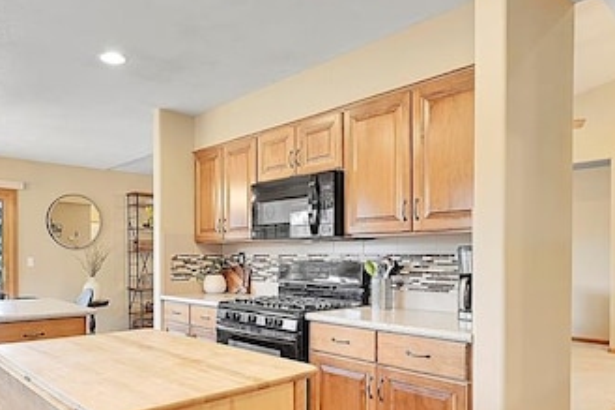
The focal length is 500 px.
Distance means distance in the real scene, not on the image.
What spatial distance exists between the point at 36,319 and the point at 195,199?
2.03 m

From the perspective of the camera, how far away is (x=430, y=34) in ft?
9.69

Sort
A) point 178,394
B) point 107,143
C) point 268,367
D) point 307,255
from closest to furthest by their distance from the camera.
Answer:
point 178,394, point 268,367, point 307,255, point 107,143

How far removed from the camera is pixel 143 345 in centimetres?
176

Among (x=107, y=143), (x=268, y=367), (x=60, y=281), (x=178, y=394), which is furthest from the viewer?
(x=60, y=281)

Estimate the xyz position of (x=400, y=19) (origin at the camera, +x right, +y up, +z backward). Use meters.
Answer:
(0.46, 0.97, -2.93)

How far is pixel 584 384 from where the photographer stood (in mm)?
5029

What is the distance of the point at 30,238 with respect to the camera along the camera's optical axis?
6.25m

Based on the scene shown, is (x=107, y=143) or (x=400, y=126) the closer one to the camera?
(x=400, y=126)

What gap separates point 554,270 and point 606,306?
18.0ft

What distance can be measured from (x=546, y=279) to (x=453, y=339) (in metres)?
0.55

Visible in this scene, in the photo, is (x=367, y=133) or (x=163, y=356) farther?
(x=367, y=133)

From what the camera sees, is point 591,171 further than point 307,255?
Yes

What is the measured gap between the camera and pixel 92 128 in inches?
191

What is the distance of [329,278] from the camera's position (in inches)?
145

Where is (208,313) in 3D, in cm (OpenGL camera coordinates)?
(-75, -81, -362)

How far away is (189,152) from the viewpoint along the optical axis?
177 inches

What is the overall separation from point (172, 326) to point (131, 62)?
2.04m

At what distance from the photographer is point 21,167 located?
626 cm

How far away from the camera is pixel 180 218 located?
171 inches

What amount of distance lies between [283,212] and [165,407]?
8.47ft

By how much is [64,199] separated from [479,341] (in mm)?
6112

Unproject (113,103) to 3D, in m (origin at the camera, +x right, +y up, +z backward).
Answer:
(-1.65, 0.83, -4.12)
